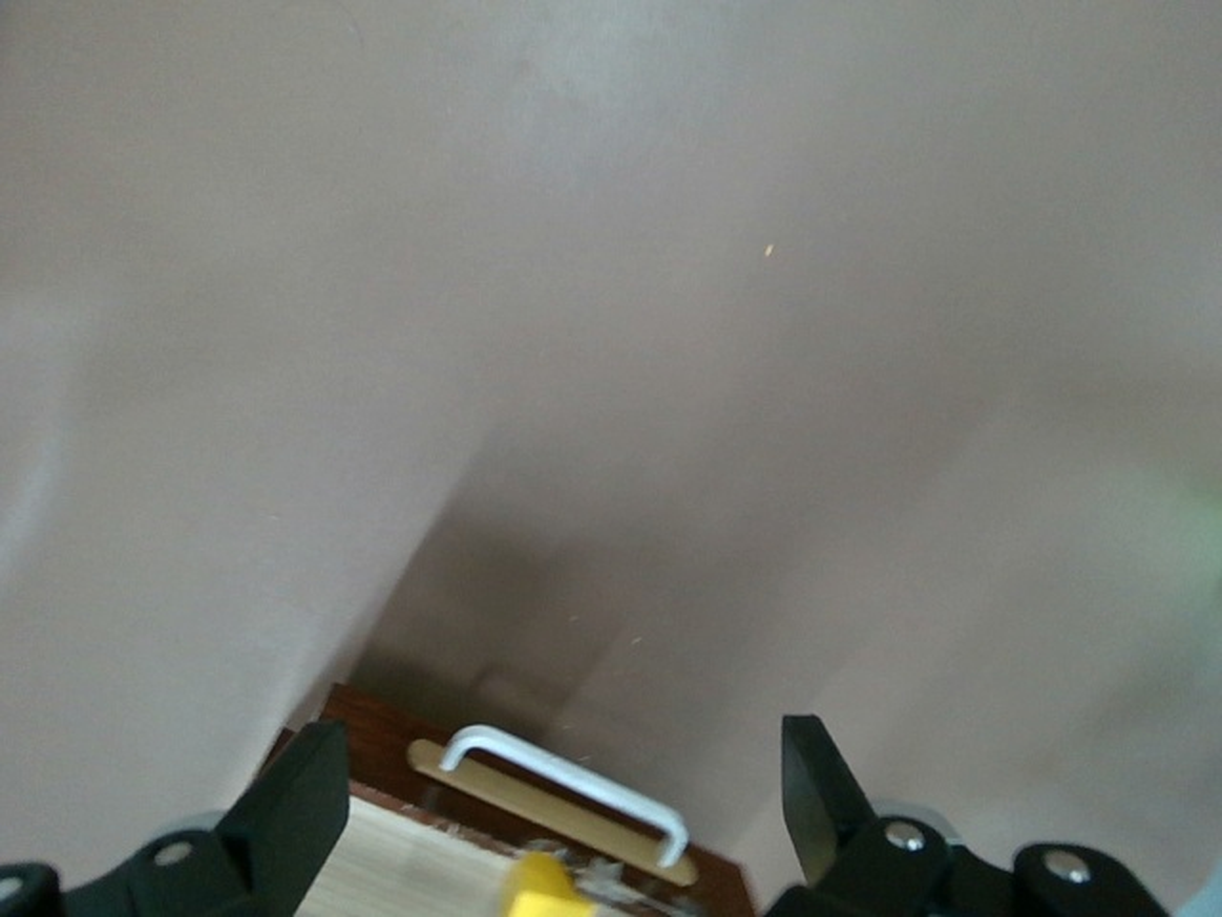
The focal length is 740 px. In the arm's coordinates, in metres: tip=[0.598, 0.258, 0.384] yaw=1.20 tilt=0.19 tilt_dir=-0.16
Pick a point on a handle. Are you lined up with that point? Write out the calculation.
Handle: pixel (489, 740)
Where the gripper would land: (573, 383)
Error right in the image ≈ -0.055 m
Error up in the image ≈ -0.188 m
Image right, in the arm's axes = (cos(yaw), sin(yaw)) = (cos(1.20), sin(1.20)) = (0.362, 0.932)
Image up, in the arm's axes = (-sin(yaw), cos(yaw)) = (-0.932, 0.362)
Move = error right × image right + error up × image up = -0.055 × (0.362, 0.932) + (-0.188) × (-0.932, 0.362) = (0.155, -0.119) m
Target = tip + move = (0.598, 0.258) + (0.155, -0.119) = (0.753, 0.139) m
Length of the move = √(0.155² + (-0.119)²) = 0.195 m
Lined up (within 0.02 m)? 0.195 ≥ 0.02, so no
